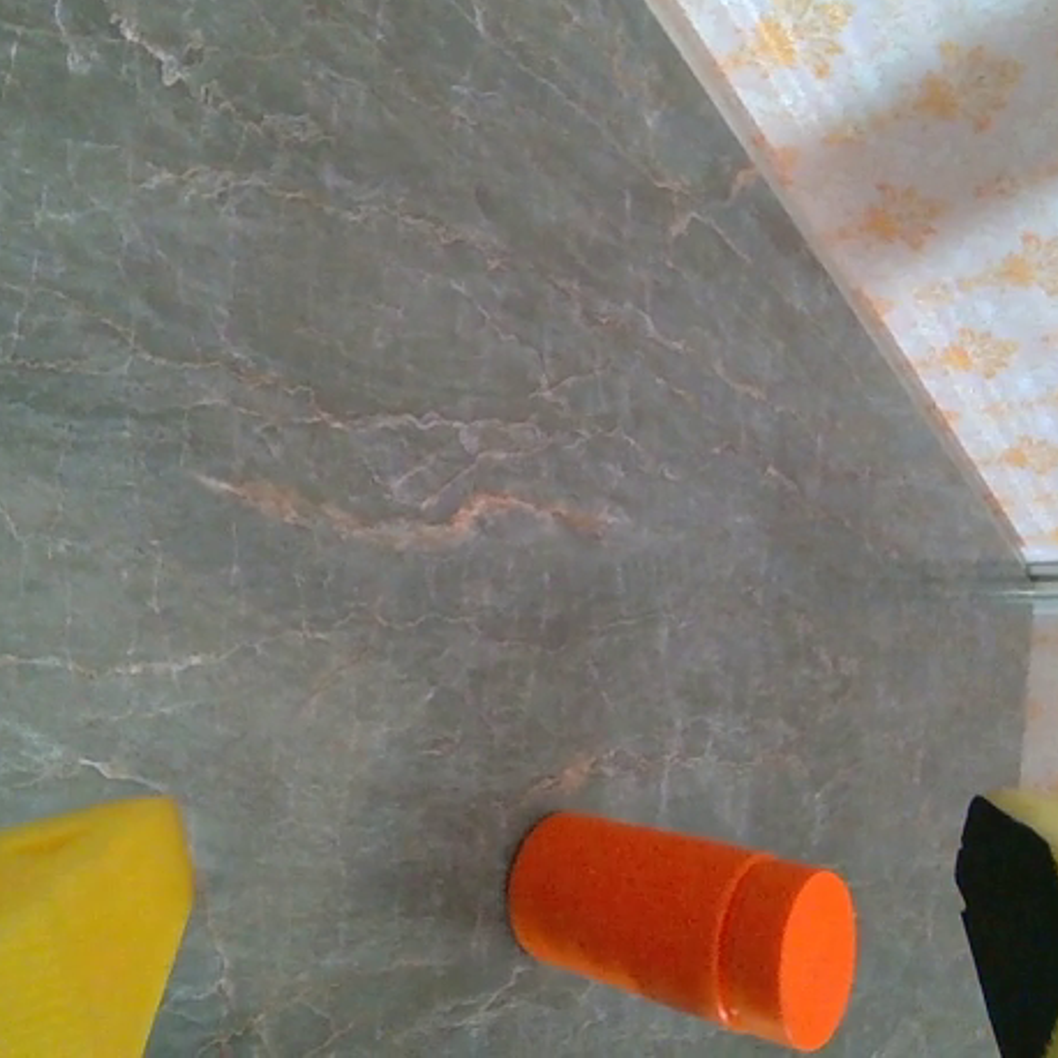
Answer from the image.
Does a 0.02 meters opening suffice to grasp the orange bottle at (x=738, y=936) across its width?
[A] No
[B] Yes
A
